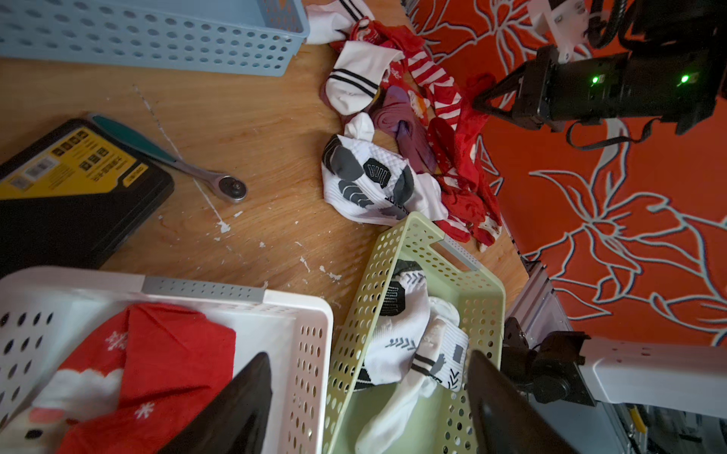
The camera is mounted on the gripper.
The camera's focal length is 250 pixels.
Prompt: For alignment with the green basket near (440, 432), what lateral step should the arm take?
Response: My estimate is 9.9 centimeters to the right.

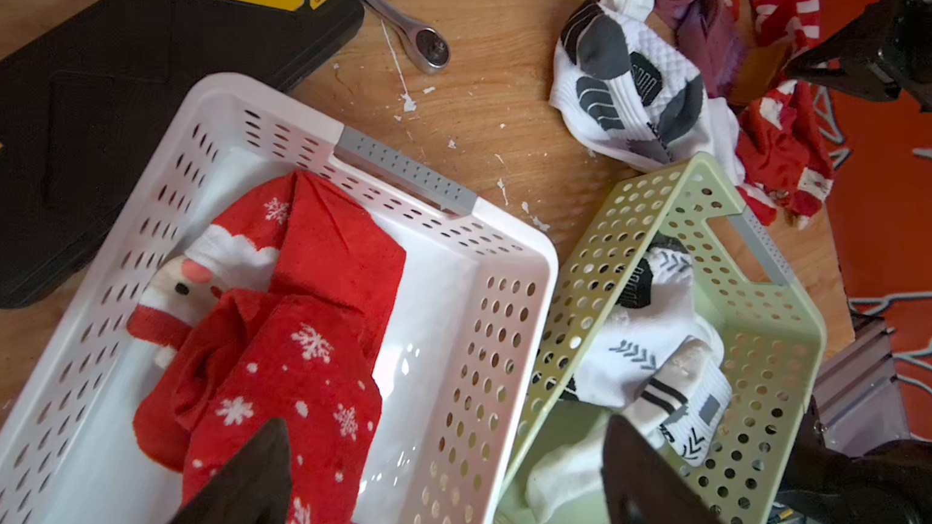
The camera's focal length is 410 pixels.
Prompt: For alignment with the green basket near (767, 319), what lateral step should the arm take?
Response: My estimate is 30.0 centimeters to the right.

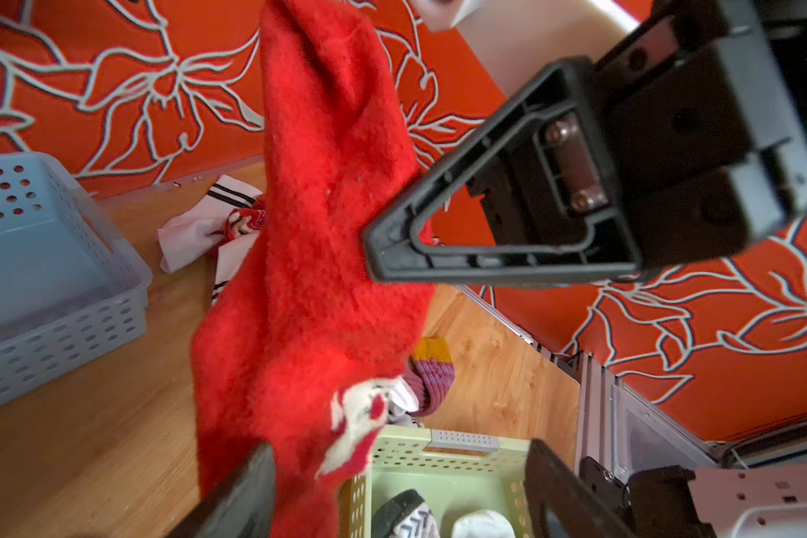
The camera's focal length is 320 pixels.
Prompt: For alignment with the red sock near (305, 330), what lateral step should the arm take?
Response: My estimate is 2.8 centimeters to the left.

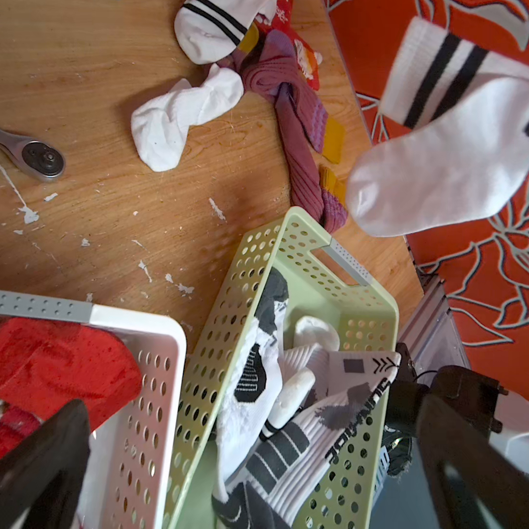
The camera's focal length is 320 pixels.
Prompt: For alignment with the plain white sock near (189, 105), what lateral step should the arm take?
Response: My estimate is 6.2 centimeters to the left.

